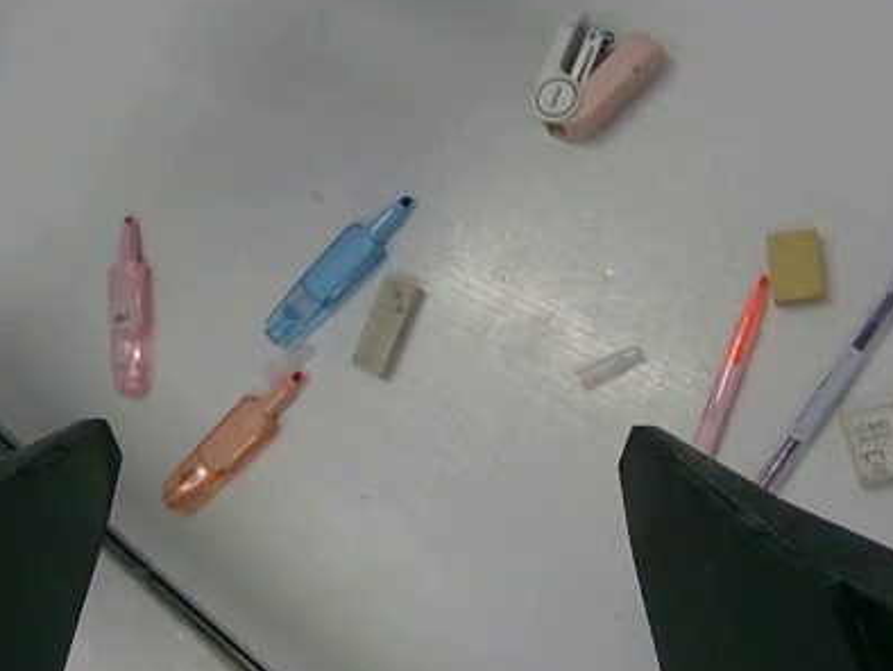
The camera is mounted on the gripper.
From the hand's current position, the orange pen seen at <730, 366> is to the right.
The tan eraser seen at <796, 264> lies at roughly 16.1 inches from the camera.
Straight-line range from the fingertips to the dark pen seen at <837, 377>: 12.7 inches.
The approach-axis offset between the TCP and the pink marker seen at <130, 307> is 11.3 inches.
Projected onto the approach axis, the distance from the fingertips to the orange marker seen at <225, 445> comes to 7.8 inches.
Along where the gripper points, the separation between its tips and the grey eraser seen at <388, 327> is 9.1 inches.
